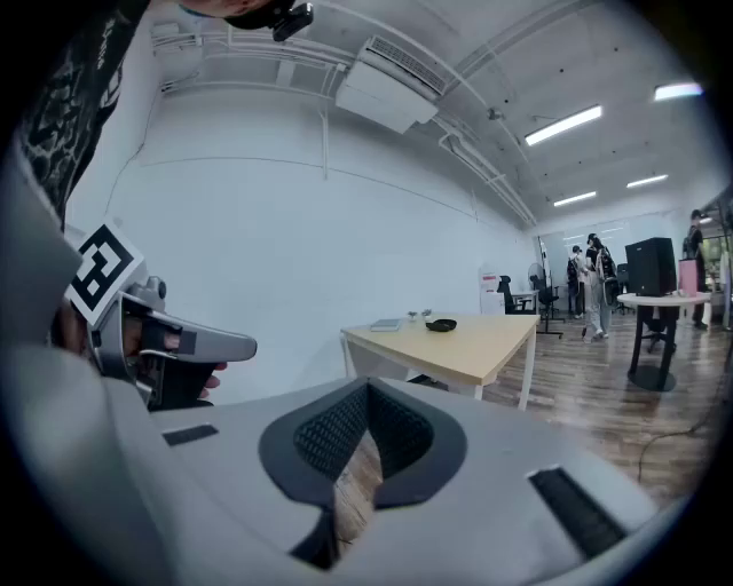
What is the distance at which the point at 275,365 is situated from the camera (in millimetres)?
1057

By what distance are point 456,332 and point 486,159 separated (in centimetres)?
272.1

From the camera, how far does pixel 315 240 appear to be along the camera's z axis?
4.190 feet

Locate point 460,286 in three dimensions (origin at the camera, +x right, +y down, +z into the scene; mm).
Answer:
(1281, -20, 2186)

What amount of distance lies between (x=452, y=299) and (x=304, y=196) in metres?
2.007

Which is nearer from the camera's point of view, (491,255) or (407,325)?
(407,325)

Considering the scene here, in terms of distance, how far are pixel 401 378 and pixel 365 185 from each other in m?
1.943

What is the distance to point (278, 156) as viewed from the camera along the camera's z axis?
115.2 cm

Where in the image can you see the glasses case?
[441, 325]

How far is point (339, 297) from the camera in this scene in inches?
52.49

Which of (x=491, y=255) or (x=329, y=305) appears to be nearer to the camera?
(x=329, y=305)

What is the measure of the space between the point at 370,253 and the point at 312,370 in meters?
1.072

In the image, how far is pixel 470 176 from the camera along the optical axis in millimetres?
2819

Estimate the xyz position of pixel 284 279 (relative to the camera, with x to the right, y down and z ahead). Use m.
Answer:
(-0.583, -0.059, 1.146)

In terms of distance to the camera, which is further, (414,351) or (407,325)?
(407,325)

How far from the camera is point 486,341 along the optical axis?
0.637 m

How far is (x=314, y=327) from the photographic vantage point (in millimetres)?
1221

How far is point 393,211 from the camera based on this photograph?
169.2 centimetres
